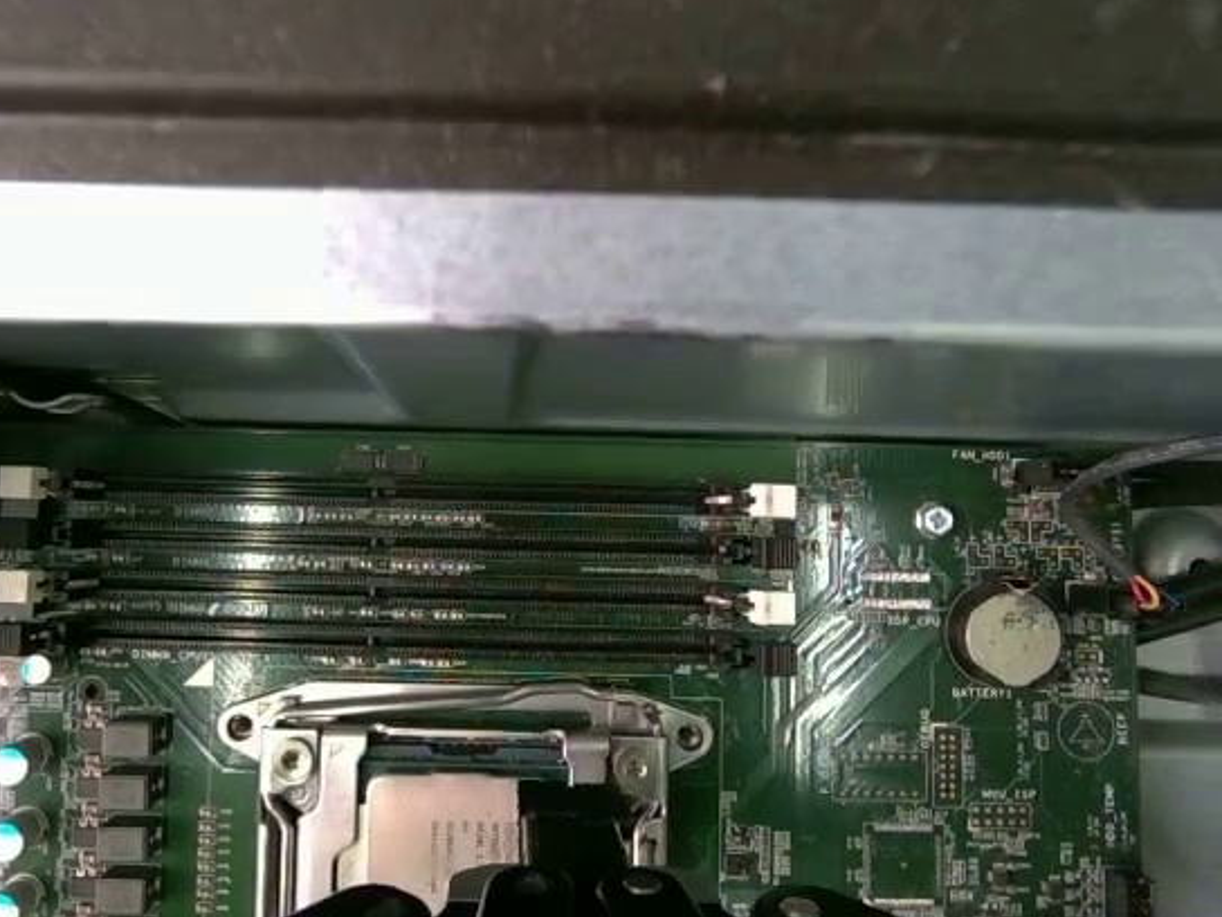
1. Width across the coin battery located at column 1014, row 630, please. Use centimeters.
2.4 centimeters
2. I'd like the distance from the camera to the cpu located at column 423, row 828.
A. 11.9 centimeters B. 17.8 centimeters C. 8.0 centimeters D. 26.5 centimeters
B. 17.8 centimeters
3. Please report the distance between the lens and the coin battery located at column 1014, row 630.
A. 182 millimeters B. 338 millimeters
A. 182 millimeters
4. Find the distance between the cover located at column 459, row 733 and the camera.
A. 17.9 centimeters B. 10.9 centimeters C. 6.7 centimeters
A. 17.9 centimeters
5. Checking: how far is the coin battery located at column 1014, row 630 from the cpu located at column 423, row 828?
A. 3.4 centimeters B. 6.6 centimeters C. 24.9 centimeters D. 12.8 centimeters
D. 12.8 centimeters
